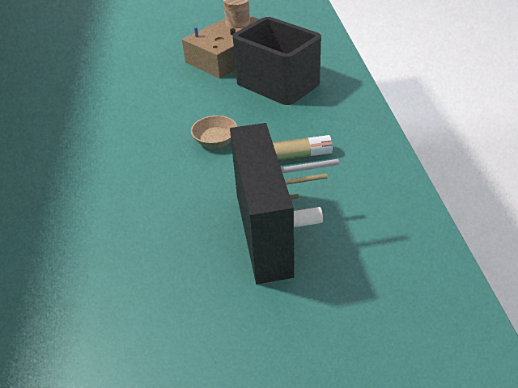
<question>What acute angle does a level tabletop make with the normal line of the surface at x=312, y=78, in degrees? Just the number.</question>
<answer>0</answer>
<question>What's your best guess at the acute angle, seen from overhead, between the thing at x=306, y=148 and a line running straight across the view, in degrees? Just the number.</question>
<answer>9</answer>
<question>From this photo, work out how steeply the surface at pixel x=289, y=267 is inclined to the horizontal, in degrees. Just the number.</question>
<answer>90</answer>
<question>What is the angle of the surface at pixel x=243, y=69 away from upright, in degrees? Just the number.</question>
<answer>0</answer>
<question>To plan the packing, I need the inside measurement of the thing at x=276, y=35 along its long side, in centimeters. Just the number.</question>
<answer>8.3</answer>
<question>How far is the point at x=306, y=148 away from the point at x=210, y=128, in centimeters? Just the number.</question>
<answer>12.8</answer>
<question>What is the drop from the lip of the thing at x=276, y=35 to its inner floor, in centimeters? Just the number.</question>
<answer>6.2</answer>
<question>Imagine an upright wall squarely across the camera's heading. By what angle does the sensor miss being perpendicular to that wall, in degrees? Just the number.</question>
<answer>47</answer>
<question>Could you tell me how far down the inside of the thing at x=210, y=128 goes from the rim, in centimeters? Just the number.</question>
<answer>1.2</answer>
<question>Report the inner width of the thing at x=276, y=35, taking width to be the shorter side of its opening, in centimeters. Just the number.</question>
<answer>6.0</answer>
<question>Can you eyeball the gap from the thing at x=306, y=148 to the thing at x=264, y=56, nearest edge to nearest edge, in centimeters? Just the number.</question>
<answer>9.4</answer>
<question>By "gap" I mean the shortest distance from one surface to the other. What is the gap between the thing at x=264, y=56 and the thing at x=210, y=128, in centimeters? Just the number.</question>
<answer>8.0</answer>
